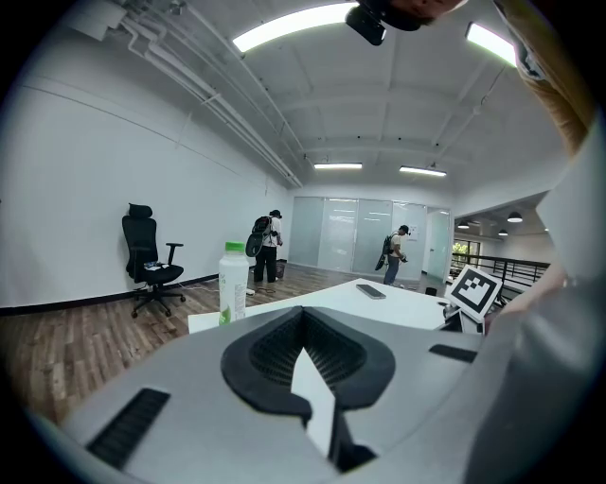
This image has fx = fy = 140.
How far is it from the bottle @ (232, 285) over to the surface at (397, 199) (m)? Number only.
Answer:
5.00
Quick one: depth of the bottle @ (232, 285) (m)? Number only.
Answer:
0.26
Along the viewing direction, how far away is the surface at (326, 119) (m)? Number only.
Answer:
2.75
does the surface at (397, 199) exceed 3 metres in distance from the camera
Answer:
yes
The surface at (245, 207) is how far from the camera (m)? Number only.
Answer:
3.07
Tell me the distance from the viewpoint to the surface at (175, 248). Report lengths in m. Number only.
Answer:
1.71
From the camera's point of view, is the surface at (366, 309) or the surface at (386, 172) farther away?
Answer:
surface at (386, 172)
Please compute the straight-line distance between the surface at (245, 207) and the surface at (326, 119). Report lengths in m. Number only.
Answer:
2.81
